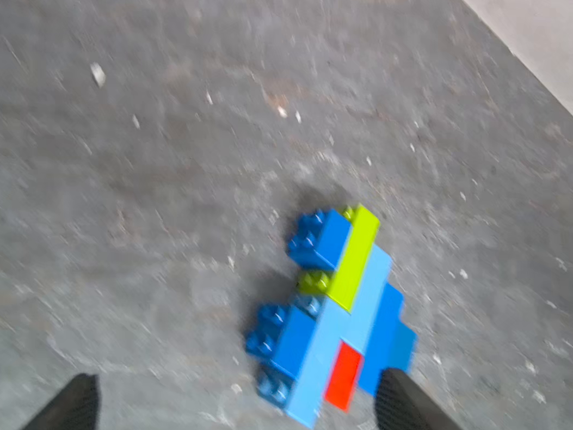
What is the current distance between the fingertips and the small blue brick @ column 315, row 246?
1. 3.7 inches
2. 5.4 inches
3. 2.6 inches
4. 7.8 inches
2.
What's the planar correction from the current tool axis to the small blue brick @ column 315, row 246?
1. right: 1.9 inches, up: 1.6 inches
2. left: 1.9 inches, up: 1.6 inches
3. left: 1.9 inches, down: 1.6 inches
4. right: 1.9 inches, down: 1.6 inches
4.
